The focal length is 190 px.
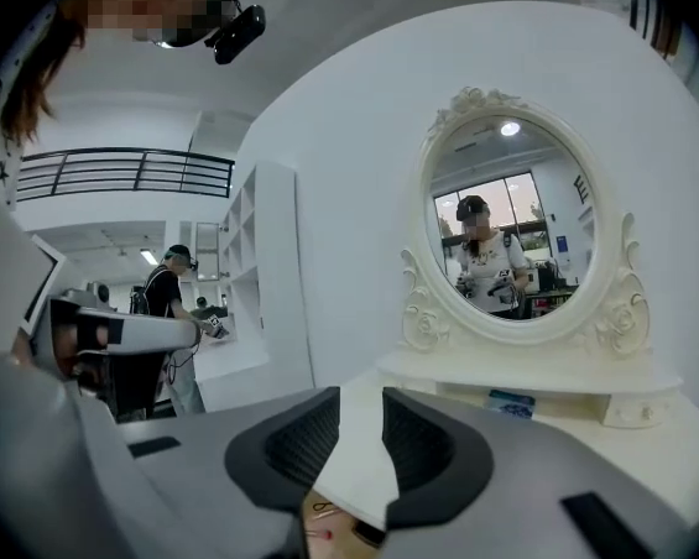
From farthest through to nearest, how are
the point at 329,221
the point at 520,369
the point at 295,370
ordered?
the point at 295,370 → the point at 329,221 → the point at 520,369

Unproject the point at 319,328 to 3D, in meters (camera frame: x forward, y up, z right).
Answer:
(0.961, -0.258, -0.158)

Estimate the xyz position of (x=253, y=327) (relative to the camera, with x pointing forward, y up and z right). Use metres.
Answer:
(1.440, -0.388, -0.810)

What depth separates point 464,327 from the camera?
426mm

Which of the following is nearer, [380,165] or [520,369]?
[520,369]

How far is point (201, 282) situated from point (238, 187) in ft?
5.400

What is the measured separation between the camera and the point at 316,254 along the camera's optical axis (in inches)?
38.00

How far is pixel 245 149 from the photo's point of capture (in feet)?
7.373

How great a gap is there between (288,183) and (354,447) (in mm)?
1285

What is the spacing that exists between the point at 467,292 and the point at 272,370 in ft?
3.120

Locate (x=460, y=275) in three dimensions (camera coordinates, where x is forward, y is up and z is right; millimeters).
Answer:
(462, 15, 301)

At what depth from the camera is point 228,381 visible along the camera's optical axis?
2.348 feet

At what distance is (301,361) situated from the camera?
1001mm

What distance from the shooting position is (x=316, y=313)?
982 millimetres

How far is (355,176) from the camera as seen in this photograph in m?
0.747

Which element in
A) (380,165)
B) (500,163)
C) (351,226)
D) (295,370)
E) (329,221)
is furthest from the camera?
(295,370)

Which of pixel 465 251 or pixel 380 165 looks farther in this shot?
pixel 380 165

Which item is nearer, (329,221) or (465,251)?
(465,251)

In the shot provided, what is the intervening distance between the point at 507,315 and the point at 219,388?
3.652ft

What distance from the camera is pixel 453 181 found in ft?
1.545

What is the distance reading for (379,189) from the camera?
0.661 m

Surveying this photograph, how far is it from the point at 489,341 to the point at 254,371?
97.9 centimetres

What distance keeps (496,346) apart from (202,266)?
2.056 m
